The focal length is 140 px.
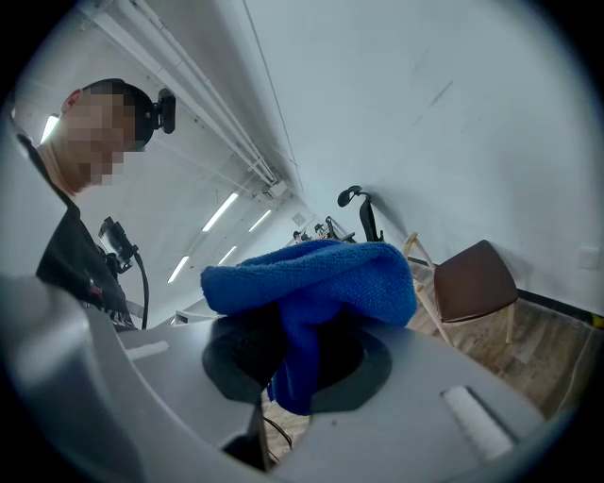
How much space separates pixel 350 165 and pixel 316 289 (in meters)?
1.30

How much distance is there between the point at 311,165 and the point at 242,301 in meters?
2.08

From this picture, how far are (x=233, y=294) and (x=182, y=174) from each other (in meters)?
3.38

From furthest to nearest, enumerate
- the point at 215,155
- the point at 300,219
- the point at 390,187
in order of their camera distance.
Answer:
1. the point at 300,219
2. the point at 215,155
3. the point at 390,187

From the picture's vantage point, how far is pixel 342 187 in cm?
164.4

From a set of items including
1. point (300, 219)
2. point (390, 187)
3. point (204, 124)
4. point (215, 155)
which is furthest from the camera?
point (300, 219)

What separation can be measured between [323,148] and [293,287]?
58.93 inches

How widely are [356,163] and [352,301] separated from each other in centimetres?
121.6

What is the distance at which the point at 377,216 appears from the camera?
1454 millimetres

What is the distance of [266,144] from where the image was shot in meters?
2.92

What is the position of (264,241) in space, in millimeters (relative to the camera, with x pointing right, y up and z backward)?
(-1546, -147, -5689)

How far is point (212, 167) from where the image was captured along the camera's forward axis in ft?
8.40

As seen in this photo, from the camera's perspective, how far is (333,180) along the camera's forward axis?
169.4 cm

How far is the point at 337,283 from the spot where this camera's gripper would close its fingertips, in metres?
0.05

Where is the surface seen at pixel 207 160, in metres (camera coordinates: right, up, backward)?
(-1.918, 1.560, -2.345)

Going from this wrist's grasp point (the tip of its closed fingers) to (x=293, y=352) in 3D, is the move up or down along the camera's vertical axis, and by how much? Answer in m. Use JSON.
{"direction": "down", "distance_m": 0.024}

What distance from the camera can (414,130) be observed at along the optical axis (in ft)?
1.42

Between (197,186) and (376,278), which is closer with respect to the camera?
(376,278)

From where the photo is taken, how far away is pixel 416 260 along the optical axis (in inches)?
50.96

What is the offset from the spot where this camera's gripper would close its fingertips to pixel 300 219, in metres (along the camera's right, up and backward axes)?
(-0.079, 0.828, -5.636)

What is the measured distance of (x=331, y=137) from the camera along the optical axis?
3.236ft

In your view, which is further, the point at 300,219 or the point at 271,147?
the point at 300,219

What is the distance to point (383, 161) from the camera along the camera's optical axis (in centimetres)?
76.5

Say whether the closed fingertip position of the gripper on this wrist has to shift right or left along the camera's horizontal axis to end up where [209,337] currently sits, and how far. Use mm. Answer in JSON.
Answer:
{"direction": "left", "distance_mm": 37}

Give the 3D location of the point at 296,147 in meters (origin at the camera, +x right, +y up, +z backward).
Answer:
(-0.079, 1.224, -1.732)

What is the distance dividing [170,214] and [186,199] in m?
0.51

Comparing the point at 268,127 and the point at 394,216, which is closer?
the point at 394,216
